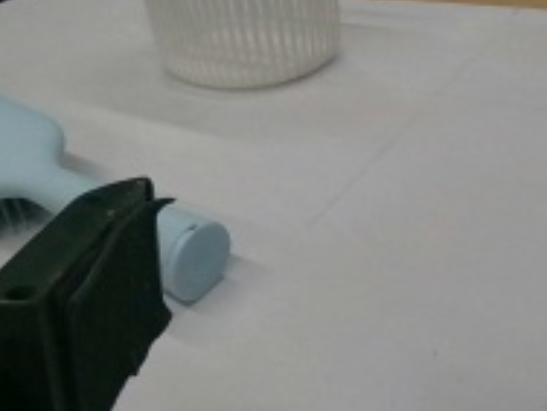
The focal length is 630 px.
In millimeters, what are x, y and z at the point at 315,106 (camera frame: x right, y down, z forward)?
(25, -56, 359)

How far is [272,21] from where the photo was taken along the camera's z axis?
1.198ft

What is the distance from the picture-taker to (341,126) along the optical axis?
1.098 feet

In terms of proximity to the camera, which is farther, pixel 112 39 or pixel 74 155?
pixel 112 39

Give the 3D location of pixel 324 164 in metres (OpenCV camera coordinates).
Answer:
(0.025, -0.020, 0.306)

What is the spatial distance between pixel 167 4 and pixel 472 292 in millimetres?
259

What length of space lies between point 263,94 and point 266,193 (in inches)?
4.25

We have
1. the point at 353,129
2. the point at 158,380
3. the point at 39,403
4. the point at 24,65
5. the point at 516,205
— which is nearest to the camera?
the point at 39,403

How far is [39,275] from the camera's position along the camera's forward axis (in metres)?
0.073

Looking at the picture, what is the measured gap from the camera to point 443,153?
29.7 centimetres

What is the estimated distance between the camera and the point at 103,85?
432 millimetres

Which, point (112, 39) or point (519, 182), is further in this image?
point (112, 39)

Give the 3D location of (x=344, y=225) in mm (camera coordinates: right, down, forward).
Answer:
(30, 8, 262)

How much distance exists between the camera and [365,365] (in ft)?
0.658

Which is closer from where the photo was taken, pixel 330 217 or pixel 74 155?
pixel 330 217

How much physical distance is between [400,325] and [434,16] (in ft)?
1.016

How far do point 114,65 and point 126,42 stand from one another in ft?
0.159

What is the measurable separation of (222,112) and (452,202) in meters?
0.158

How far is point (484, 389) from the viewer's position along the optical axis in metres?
0.185

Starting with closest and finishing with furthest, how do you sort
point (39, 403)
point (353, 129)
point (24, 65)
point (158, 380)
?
point (39, 403) → point (158, 380) → point (353, 129) → point (24, 65)

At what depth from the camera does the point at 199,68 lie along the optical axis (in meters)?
0.396

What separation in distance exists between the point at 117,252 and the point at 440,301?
0.157 m

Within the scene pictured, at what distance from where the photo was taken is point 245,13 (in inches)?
14.11
